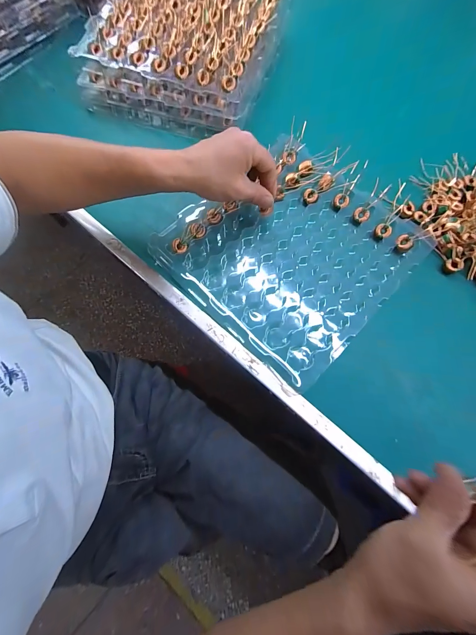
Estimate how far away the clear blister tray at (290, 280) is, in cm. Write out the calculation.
Endpoints: (182, 209), (340, 356)
Actual span ≈ 30.0 cm
Apparent span = √((340 − 182)² + (356 − 209)²) = 216 px
Focal length ≈ 270 px
Distance = focal length × actual span ÷ apparent span = 270 × 30.0 ÷ 216 = 37.5 cm
